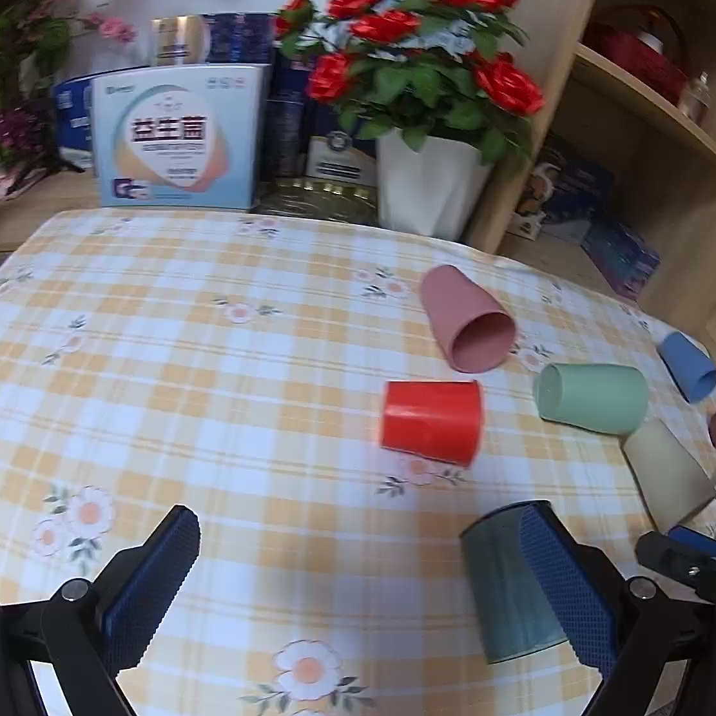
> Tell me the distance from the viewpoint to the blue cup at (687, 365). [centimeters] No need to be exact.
Looks like 44 cm.
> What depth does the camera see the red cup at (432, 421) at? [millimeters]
Looks like 263 mm.
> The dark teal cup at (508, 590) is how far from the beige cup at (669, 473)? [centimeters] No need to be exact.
That's roughly 22 cm.
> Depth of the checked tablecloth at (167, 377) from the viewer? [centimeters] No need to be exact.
The checked tablecloth at (167, 377) sits about 30 cm away.
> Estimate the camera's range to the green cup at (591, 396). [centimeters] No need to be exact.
About 32 cm.
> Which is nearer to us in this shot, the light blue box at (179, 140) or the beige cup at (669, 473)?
Pretty sure it's the beige cup.
